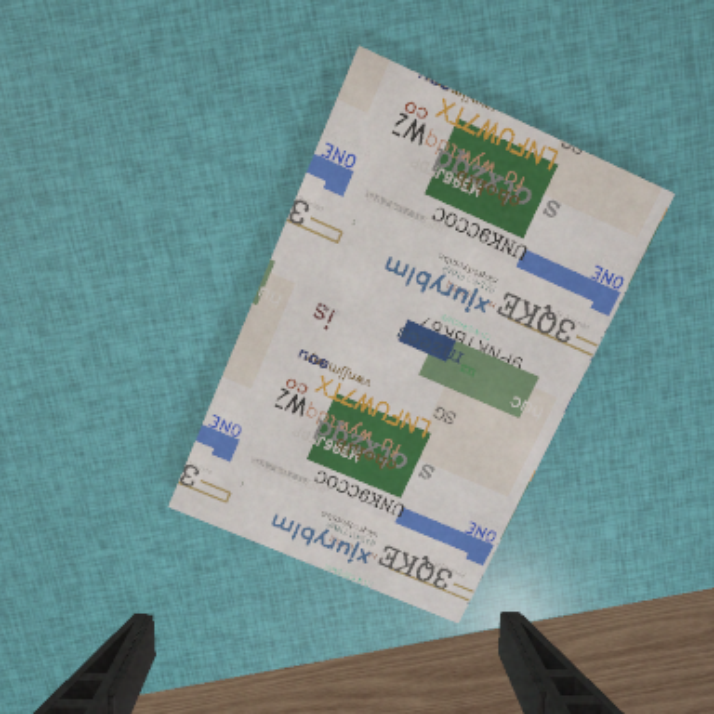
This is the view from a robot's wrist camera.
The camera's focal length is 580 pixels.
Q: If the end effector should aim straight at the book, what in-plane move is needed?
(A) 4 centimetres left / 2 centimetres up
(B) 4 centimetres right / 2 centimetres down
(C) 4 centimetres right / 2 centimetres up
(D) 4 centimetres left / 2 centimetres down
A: C
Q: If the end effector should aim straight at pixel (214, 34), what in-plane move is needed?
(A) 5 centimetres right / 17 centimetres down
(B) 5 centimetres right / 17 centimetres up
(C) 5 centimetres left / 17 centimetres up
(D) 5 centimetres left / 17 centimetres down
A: C
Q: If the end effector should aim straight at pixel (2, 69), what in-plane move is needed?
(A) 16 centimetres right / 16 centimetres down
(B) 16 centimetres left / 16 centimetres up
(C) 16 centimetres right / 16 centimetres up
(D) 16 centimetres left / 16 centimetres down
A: B
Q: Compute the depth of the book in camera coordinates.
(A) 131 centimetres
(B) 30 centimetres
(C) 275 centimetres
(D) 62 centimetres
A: B
